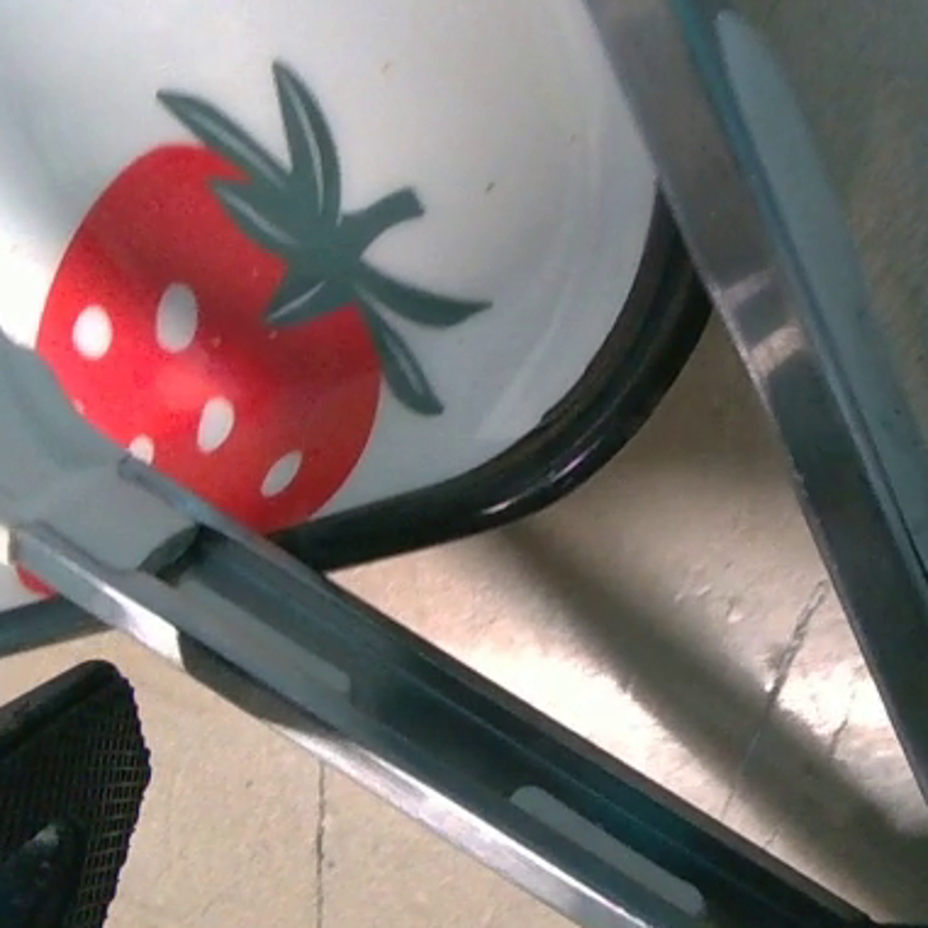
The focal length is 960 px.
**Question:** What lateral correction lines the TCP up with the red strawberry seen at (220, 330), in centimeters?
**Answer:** Roughly 5.3 cm left for the red strawberry seen at (220, 330).

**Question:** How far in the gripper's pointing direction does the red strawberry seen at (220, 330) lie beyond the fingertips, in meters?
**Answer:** Close to 0.050 m.

